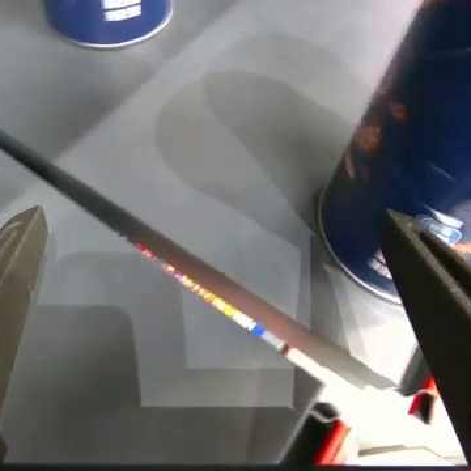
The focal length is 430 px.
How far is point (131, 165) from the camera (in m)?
0.18
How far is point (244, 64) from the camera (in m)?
0.21
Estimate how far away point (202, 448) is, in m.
0.13
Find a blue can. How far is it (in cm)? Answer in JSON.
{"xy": [100, 24], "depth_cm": 20.7}
